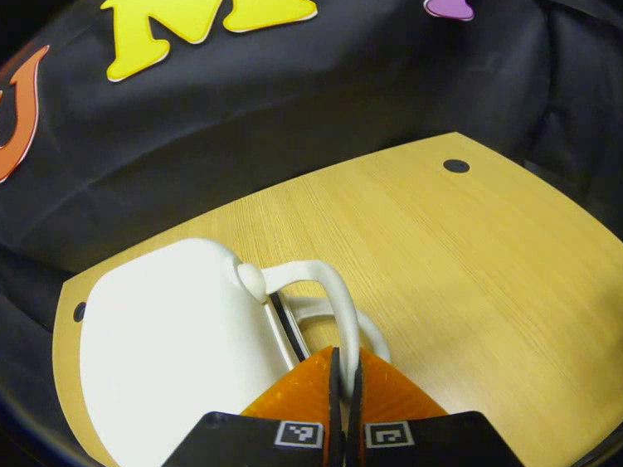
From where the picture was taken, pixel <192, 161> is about 39.4 centimeters away.
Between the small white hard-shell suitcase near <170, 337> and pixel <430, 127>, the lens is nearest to the small white hard-shell suitcase near <170, 337>.
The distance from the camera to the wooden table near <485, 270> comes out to 24.8 centimeters.
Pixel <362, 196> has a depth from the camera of 39.7 centimeters.
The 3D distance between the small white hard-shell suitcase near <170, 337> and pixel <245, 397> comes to 6.9 centimeters.
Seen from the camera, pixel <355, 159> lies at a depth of 48.8 centimeters.
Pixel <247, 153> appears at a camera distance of 41.9 centimeters.
